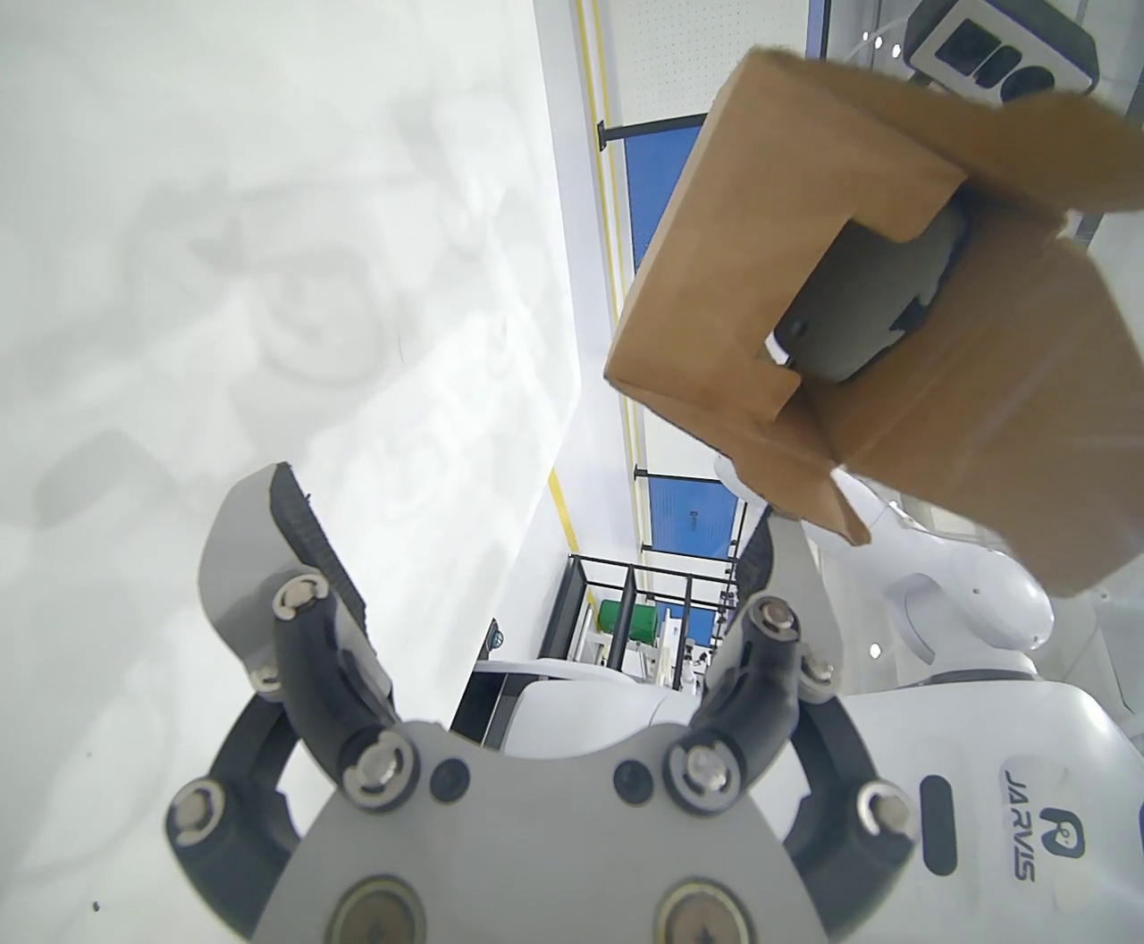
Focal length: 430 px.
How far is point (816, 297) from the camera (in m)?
0.12
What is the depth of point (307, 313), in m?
0.20
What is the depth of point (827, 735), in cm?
7.3
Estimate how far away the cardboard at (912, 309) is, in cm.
9.2
